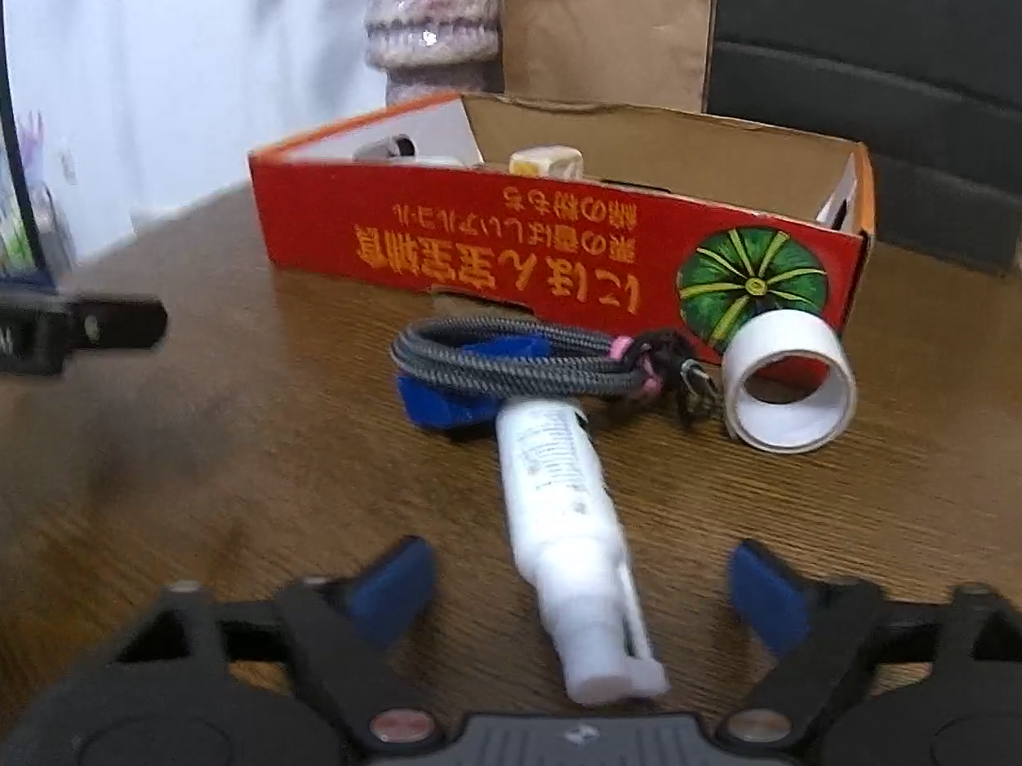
### I'd like to know the width of the white spray bottle. A rough figure will do.
28 millimetres

### What is the depth value of the blue cap? A rough figure will do.
190 millimetres

### If you measured straight from the blue cap at pixel (440, 404) to the white tape roll at pixel (789, 382) with a ruler, what would you get? A rough figure will do.
135 millimetres

